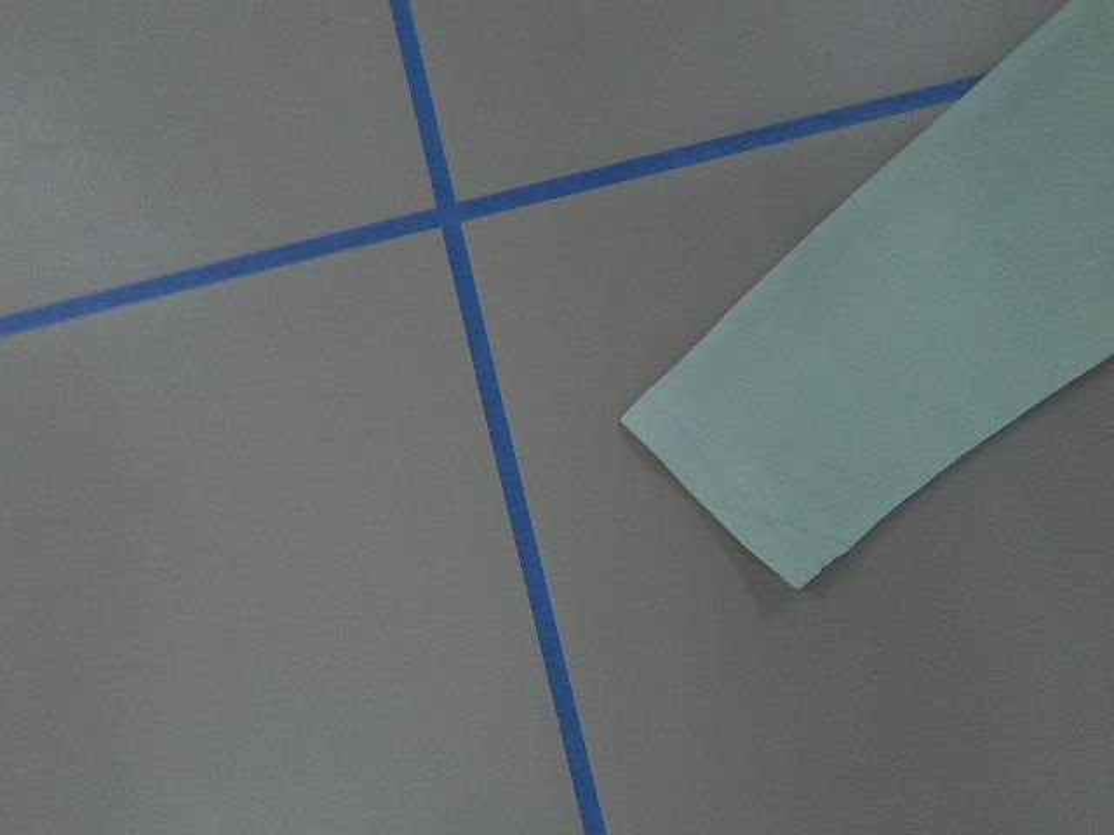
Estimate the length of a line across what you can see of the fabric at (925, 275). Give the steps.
Actual span ≈ 13.5 cm
Edges: (853, 194), (1036, 401)
Span in pixels = √((1036 - 853)² + (401 - 194)²) = 276 px
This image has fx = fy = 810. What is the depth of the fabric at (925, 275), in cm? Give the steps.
Depth = focal length · actual span / span in pixels = 810 · 13.5 / 276 = 39.6 cm
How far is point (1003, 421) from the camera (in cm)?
39.5
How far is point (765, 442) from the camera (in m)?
0.396
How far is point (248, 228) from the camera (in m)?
0.409
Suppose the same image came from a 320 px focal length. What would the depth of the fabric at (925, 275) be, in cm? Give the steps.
Depth = focal length · actual span / span in pixels = 320 · 13.5 / 276 = 15.7 cm
